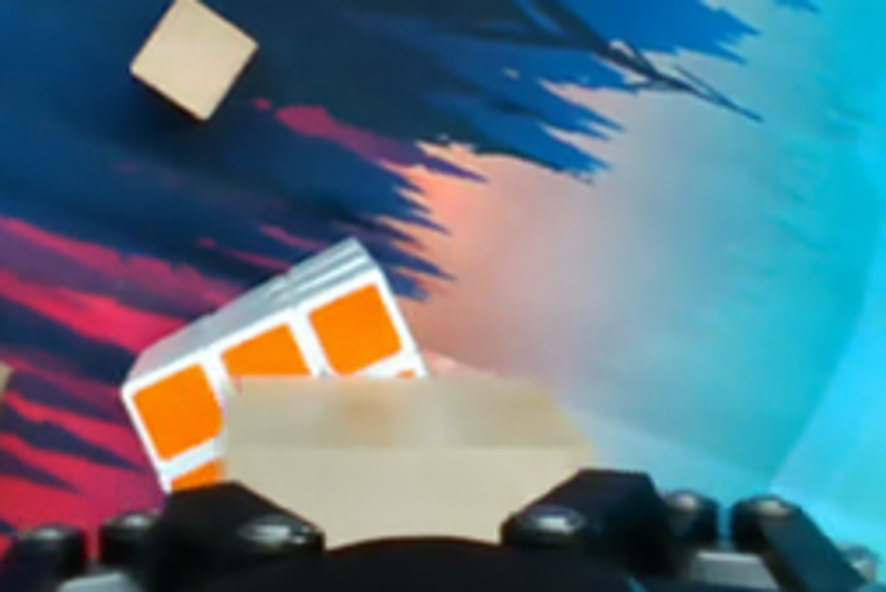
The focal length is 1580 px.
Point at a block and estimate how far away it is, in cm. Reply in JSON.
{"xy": [194, 54], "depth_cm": 34.1}
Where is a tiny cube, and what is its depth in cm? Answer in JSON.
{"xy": [313, 324], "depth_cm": 30.8}
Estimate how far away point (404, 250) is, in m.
0.365
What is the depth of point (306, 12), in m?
0.362
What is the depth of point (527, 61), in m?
0.367
